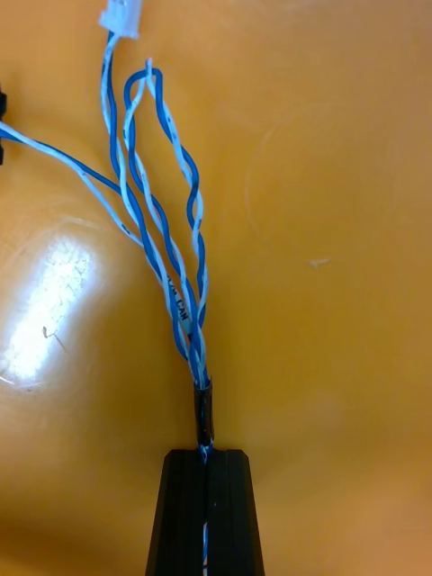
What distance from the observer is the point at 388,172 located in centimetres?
7.4

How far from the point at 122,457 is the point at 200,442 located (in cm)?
2.3

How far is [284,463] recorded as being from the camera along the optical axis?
0.339 ft

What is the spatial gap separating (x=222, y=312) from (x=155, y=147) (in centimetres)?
4.0

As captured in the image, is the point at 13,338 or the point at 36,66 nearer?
the point at 36,66

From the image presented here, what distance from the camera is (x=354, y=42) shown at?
6.6 centimetres

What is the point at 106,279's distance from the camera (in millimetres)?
82

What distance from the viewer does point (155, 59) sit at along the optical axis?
0.216 feet

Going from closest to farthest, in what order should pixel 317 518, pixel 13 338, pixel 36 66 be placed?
pixel 36 66 → pixel 13 338 → pixel 317 518

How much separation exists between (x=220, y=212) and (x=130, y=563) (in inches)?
4.74

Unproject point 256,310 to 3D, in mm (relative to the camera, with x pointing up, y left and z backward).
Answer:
(-6, -11, -85)

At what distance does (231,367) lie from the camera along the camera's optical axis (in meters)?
0.09

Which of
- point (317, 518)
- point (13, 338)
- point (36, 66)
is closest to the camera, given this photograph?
point (36, 66)

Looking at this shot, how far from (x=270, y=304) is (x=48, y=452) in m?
0.08

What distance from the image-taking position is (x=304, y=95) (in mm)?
69

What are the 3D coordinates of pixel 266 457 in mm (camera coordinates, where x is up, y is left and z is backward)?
(-49, -17, -102)

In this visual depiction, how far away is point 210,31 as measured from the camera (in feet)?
0.21

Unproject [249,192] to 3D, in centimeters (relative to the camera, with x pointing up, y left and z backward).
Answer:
(2.0, -0.9, -7.5)

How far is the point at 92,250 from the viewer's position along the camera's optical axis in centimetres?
8.0

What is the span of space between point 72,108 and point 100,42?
13 millimetres

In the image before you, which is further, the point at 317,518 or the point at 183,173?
the point at 317,518

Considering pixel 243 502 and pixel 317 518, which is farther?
pixel 317 518
